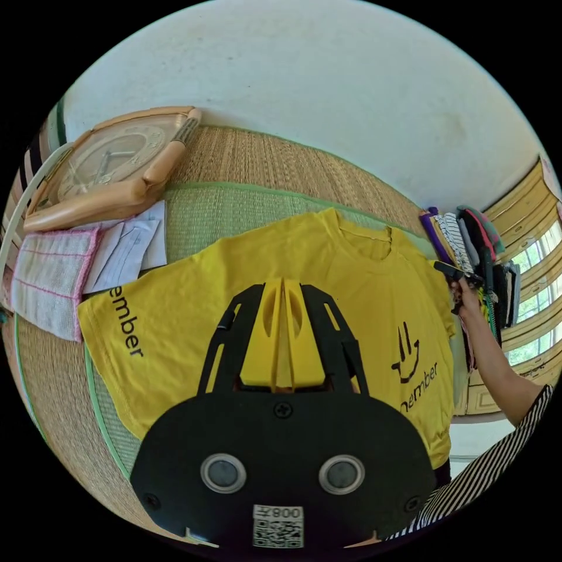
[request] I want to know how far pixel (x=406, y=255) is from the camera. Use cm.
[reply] 35.2 cm
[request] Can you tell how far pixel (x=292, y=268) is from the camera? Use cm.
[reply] 21.0 cm
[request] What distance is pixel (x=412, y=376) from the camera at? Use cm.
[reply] 23.7 cm
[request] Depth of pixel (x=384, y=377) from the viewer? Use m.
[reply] 0.210 m
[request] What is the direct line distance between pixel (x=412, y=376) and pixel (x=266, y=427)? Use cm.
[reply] 35.5 cm
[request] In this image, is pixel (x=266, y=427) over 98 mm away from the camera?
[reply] no
